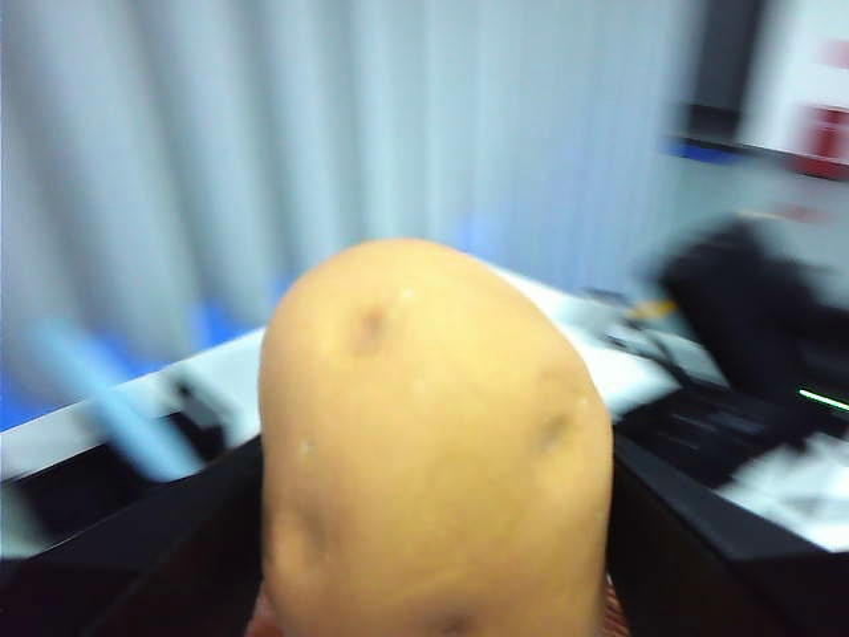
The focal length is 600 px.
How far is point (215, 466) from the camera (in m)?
0.11
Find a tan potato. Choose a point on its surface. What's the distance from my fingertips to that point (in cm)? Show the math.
Where the fingertips would meet: pixel (434, 441), depth ≈ 13.3 cm
Tan potato: pixel (431, 445), depth ≈ 8.1 cm
Forward = object depth − fingertip depth = 8.1 − 13.3 = -5.2 cm
Right of the fingertips ≈ 0.0 cm
Down from the fingertips ≈ -1.0 cm
Total distance = √(forward² + right² + down²) = √((-5.2)² + 0.0² + (-1.0)²) = 5.3 cm
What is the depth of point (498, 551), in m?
0.08
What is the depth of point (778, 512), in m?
0.51
